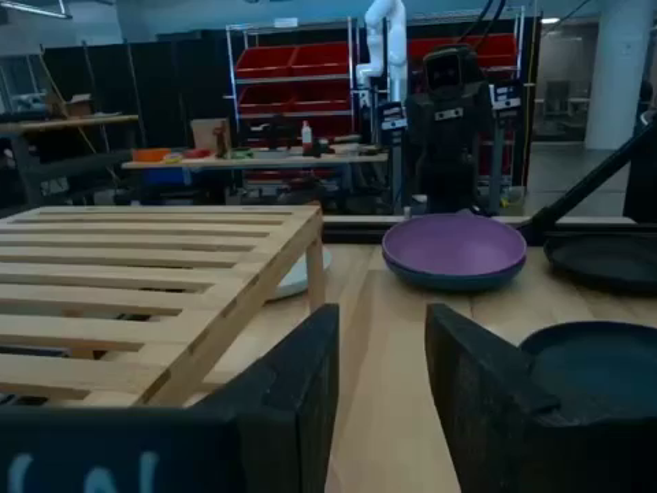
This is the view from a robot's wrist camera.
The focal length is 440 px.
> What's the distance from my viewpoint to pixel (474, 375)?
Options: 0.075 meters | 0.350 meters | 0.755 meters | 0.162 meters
0.075 meters
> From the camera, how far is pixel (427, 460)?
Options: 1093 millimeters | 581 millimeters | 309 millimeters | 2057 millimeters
309 millimeters
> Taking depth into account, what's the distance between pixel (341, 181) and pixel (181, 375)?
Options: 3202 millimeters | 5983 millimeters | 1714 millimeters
3202 millimeters
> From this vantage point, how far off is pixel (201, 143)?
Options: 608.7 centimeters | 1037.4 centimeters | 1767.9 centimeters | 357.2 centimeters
357.2 centimeters
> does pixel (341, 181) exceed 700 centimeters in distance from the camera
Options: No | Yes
No
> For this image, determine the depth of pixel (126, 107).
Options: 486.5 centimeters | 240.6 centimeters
486.5 centimeters
